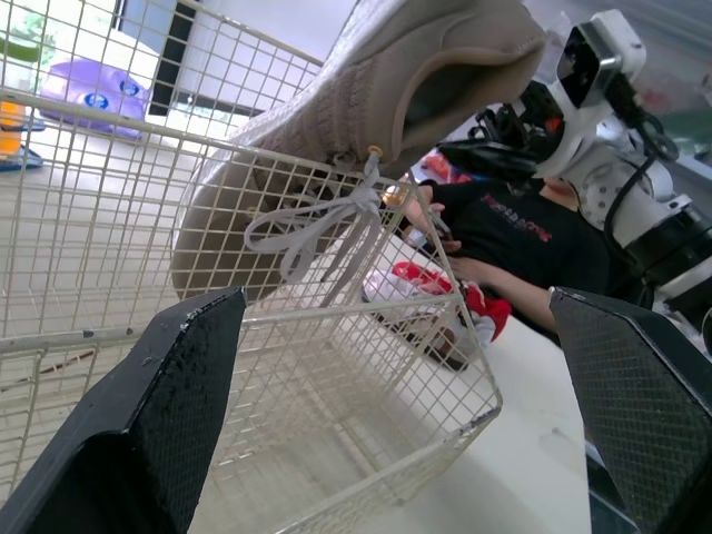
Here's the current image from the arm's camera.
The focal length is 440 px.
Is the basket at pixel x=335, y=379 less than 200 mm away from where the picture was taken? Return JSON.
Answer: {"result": false}
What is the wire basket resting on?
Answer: The wire basket is resting on a white tabletop.
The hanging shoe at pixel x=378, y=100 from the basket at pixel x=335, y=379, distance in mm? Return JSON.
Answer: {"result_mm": 252}
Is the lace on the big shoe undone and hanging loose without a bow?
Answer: No, the lace is tied in a bow.
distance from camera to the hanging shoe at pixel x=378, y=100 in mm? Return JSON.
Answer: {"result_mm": 188}
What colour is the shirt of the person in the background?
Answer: The person's shirt is black with some red lettering.
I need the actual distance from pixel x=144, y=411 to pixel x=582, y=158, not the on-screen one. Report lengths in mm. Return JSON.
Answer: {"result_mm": 379}
